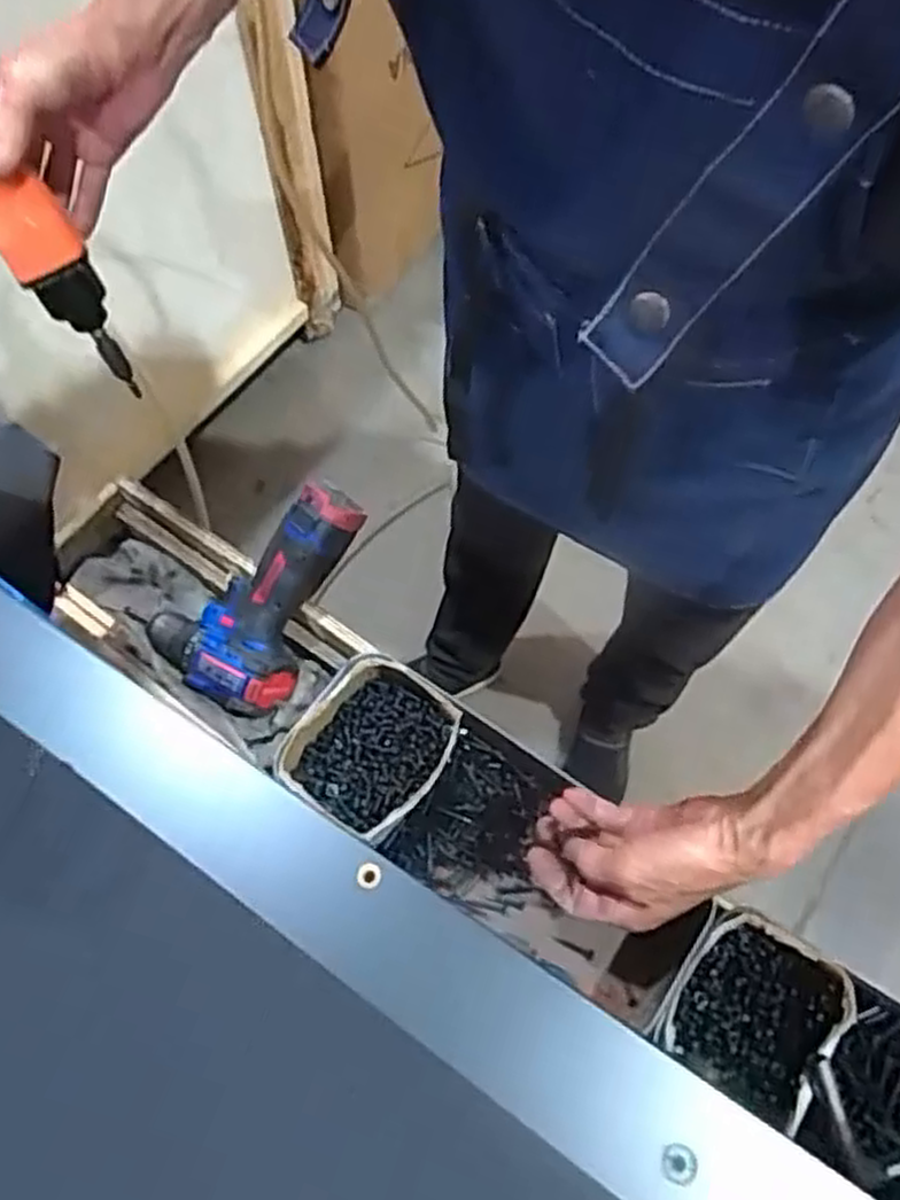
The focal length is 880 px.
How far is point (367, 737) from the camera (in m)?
0.639
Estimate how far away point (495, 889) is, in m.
0.609
